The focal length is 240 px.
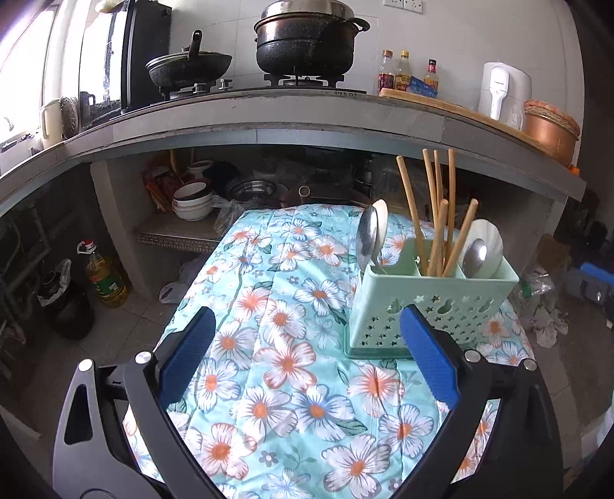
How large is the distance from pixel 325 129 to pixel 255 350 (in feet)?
1.236

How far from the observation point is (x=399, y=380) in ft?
0.741

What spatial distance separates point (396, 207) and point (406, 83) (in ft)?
1.635

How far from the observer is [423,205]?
0.629 metres

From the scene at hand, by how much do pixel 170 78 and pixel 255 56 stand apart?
1.401 ft

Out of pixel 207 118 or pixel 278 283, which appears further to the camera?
pixel 207 118

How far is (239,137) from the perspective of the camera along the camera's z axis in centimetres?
45.4

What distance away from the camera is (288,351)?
0.250 metres

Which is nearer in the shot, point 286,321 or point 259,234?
point 286,321

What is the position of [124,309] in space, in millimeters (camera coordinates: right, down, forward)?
(-851, 303, 816)

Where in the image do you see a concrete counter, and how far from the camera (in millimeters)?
(269, 119), 395 millimeters

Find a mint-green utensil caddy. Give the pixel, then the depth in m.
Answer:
[430,307], 0.206 m

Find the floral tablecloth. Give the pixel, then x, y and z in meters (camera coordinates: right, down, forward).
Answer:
(292, 361), at (-0.019, 0.133, 0.244)

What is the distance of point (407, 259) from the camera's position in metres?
0.249

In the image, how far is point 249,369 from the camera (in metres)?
0.236

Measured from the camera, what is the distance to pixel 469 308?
8.13 inches

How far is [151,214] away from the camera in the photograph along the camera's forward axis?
79.7 cm

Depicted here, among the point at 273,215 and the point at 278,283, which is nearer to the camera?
the point at 278,283

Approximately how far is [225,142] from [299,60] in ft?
0.879

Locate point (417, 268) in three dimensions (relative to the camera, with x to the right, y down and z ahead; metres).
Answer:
(0.115, 0.025, 0.230)

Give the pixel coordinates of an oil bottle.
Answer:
(104, 273)
